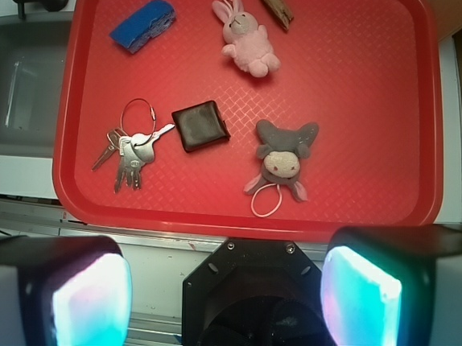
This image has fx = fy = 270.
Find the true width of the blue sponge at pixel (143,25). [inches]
roughly 1.4in
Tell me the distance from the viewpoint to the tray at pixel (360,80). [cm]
It's roughly 29.6cm from the lens.
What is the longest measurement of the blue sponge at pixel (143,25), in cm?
Maybe 7.4cm.
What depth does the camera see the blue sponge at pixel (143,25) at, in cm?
Estimated at 29.4cm.
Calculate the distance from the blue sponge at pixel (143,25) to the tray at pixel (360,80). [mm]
That's roughly 254mm.
